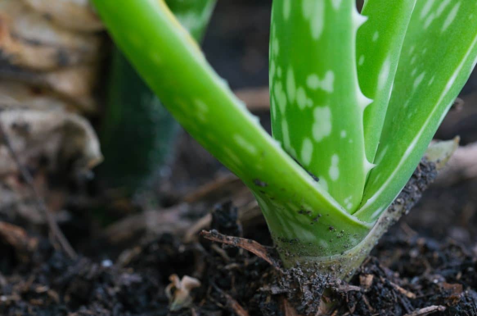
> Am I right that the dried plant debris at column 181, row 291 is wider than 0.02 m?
Nope.
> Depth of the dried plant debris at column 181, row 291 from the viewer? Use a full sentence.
The dried plant debris at column 181, row 291 has a depth from the camera of 0.228 m.
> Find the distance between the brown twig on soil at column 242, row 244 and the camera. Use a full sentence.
In this image, the depth of the brown twig on soil at column 242, row 244 is roughly 0.200 m.
